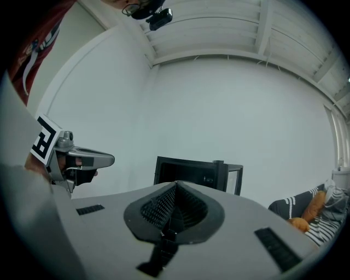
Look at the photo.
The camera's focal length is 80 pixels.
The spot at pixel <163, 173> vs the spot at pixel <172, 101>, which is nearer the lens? The spot at pixel <163, 173>
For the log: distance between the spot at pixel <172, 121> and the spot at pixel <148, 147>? ~0.473 meters
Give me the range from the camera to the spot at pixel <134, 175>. ~0.969 meters
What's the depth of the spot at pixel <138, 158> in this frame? ~1.020 meters
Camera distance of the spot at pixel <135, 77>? ~1.146 meters
